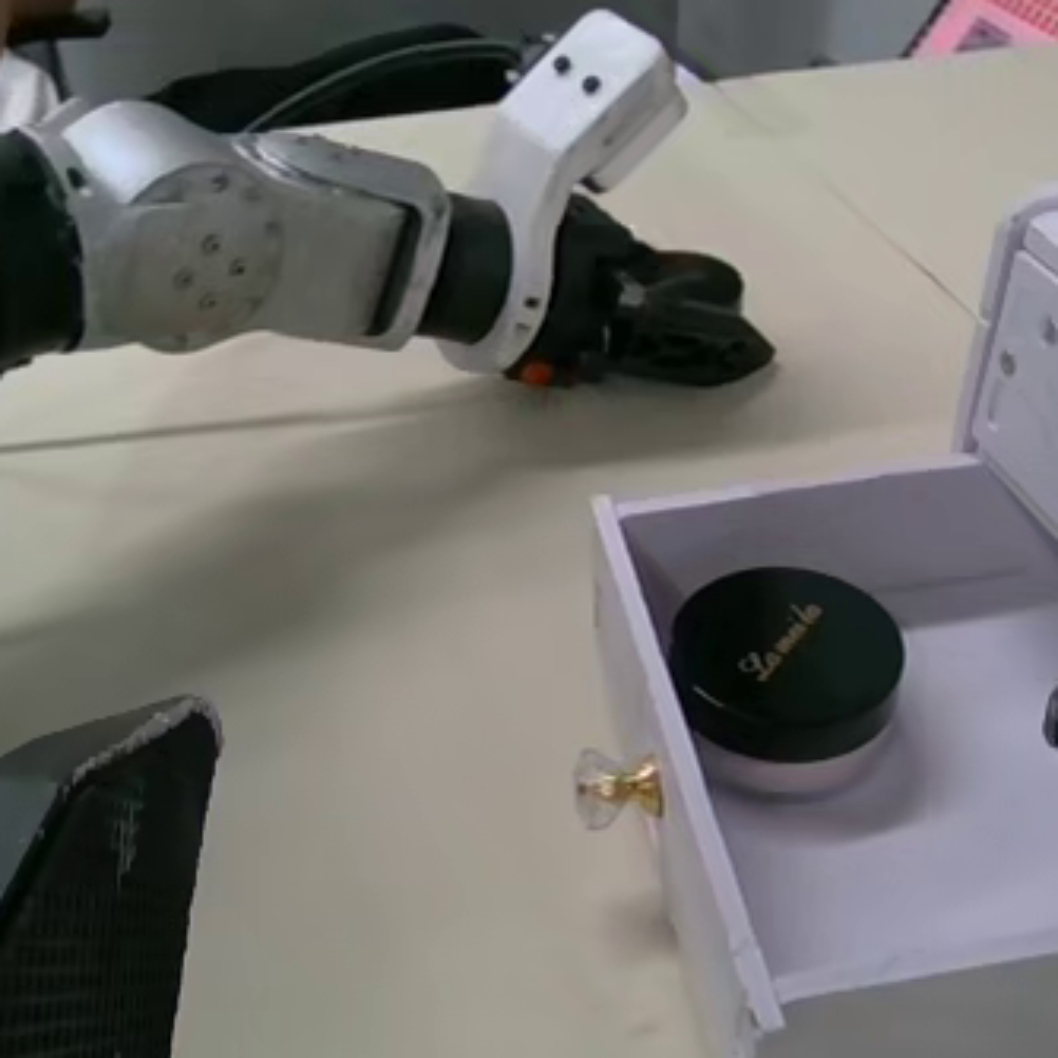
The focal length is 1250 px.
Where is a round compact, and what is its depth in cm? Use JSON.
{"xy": [783, 654], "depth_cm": 29.2}
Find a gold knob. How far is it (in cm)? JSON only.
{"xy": [606, 787], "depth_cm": 28.0}
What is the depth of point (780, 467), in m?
0.429
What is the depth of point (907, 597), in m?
0.340
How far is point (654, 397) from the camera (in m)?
0.465
